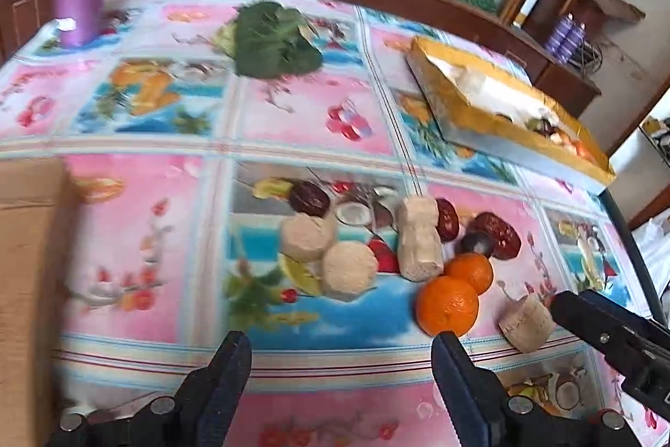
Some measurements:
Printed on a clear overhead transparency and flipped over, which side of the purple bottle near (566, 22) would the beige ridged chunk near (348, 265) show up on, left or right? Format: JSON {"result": "right"}
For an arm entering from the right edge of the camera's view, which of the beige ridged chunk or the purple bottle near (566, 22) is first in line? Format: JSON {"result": "the purple bottle"}
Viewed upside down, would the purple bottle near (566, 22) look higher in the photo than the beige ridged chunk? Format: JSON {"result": "no"}
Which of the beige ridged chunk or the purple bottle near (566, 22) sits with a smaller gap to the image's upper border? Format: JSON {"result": "the purple bottle"}
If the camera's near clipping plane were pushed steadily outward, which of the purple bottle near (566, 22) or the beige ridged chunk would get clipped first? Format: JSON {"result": "the beige ridged chunk"}
